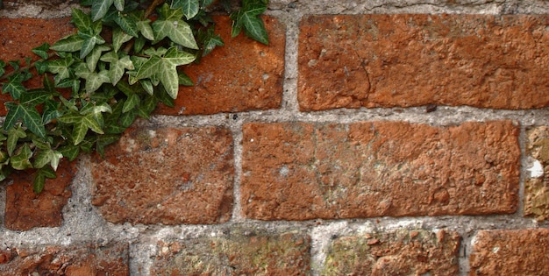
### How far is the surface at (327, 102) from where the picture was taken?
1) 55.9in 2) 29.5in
2) 29.5in

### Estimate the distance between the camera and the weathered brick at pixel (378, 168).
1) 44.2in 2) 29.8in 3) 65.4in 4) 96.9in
2) 29.8in

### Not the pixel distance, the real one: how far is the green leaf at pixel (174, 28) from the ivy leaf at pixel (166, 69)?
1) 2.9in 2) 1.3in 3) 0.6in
2) 1.3in

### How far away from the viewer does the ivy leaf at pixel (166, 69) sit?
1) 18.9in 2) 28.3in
2) 28.3in

